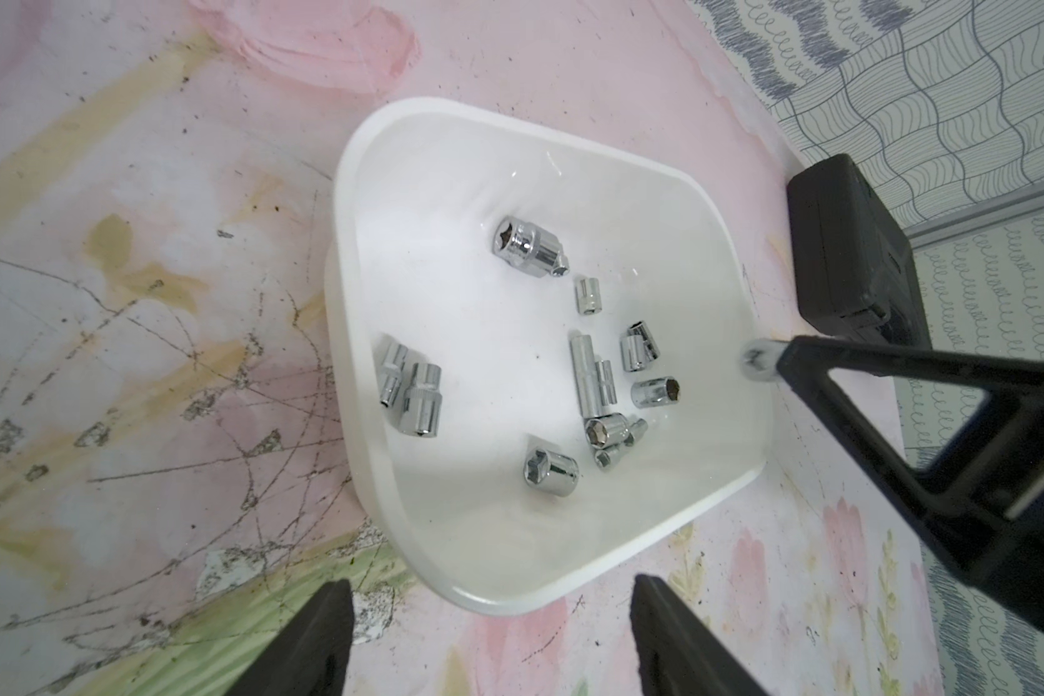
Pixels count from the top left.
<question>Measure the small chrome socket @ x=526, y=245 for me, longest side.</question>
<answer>Roughly 4.9 centimeters.</answer>
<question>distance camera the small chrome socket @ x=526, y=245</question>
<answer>It's about 22.6 centimeters away.</answer>
